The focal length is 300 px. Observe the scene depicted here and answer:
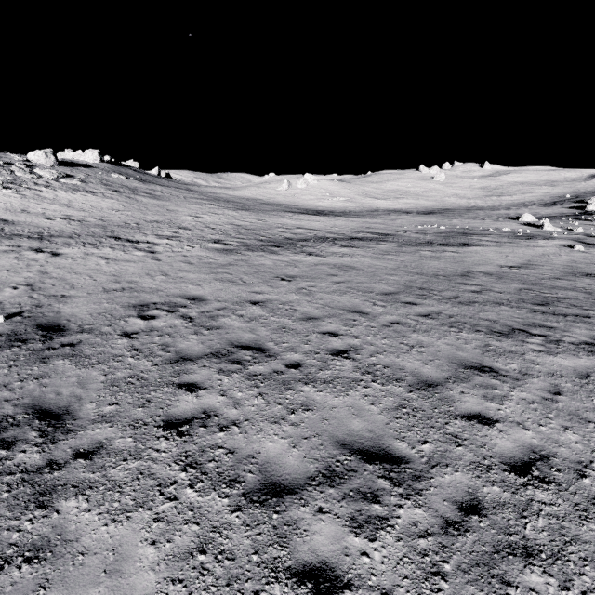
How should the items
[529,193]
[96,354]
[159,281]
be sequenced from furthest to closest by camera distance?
[529,193], [159,281], [96,354]

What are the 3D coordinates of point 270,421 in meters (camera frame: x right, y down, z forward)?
(-0.51, 2.30, 5.50)

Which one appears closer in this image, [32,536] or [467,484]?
[32,536]

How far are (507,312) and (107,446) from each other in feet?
39.8

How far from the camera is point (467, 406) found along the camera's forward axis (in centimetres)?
603

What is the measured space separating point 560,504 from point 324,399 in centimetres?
378

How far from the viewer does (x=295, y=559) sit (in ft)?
11.5

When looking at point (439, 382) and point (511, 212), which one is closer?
point (439, 382)

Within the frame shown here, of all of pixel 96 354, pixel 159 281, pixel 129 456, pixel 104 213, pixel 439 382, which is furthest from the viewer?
pixel 104 213

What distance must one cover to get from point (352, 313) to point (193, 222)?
69.0ft

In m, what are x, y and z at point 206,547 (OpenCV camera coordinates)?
(-1.10, 3.02, 3.60)

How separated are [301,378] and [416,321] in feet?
16.1

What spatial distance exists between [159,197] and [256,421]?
4049 centimetres

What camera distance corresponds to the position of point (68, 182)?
35875mm

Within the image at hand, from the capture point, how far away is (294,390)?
6352 mm

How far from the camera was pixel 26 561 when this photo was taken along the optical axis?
3.42m

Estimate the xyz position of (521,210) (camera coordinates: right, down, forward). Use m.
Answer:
(38.45, -14.95, 51.16)

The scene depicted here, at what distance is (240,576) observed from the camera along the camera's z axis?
335cm

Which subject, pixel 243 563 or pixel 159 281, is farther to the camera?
pixel 159 281

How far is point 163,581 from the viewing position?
3.29 meters

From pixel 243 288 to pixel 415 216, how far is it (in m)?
37.9

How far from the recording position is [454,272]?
595 inches

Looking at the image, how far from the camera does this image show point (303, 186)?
70938mm
